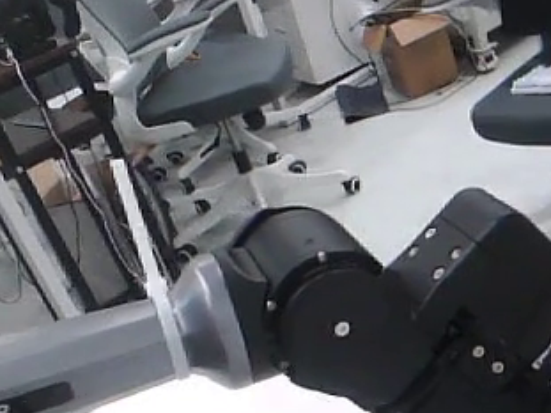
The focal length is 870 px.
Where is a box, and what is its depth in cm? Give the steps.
Location: (417, 50)
Endpoints: (403, 17), (421, 95)
Apparent span = √((421 − 403)² + (95 − 17)²) = 80 px
Physical span ≈ 28.5 cm
Distance from the camera = focal length × physical span / apparent span = 870 × 28.5 / 80 = 309.9 cm
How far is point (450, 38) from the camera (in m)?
3.268
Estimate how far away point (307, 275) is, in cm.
33.9
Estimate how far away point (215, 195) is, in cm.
292.8
